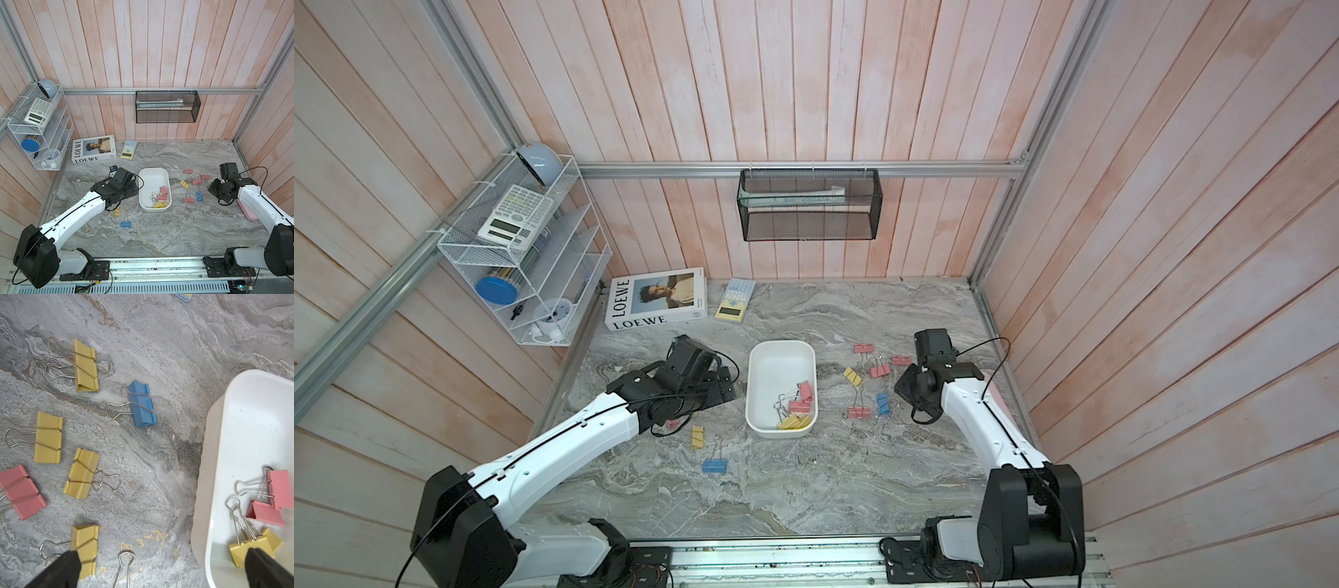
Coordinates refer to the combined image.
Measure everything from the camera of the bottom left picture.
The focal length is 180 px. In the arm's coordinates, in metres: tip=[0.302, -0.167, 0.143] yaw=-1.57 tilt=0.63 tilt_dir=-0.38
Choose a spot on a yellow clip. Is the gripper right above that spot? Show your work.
Yellow clip: pixel (239, 550)
Where the gripper would land: (135, 510)
Offset right in the picture ≈ 0.135 m
Offset up in the picture ≈ -0.052 m
Picture right, in the arm's axes = (cos(yaw), sin(yaw)) = (cos(-1.57), sin(-1.57)) = (0.001, -1.000)
Picture up, in the arm's axes = (-sin(yaw), cos(yaw)) = (1.000, 0.001)
Move = offset right · picture right + offset up · picture up = 0.135 · (0.001, -1.000) + (-0.052) · (1.000, 0.001) = (-0.052, -0.135) m
Goal = tip + move = (0.302, -0.167) + (-0.052, -0.135) = (0.250, -0.302) m
Distance to move = √((-0.052)² + (-0.135)²) = 0.145 m
Lined up (within 0.02 m)? 0.145 ≥ 0.02, so no
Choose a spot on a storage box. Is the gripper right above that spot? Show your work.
Storage box: pixel (267, 422)
Where the gripper would land: (135, 510)
Offset right in the picture ≈ 0.203 m
Offset up in the picture ≈ 0.117 m
Picture right, in the arm's axes = (cos(yaw), sin(yaw)) = (cos(-1.57), sin(-1.57)) = (0.001, -1.000)
Picture up, in the arm's axes = (-sin(yaw), cos(yaw)) = (1.000, 0.001)
Move = offset right · picture right + offset up · picture up = 0.203 · (0.001, -1.000) + 0.117 · (1.000, 0.001) = (0.117, -0.203) m
Goal = tip + move = (0.302, -0.167) + (0.117, -0.203) = (0.419, -0.370) m
Distance to move = √(0.117² + (-0.203)²) = 0.234 m
Lined up (within 0.02 m)? 0.234 ≥ 0.02, so no
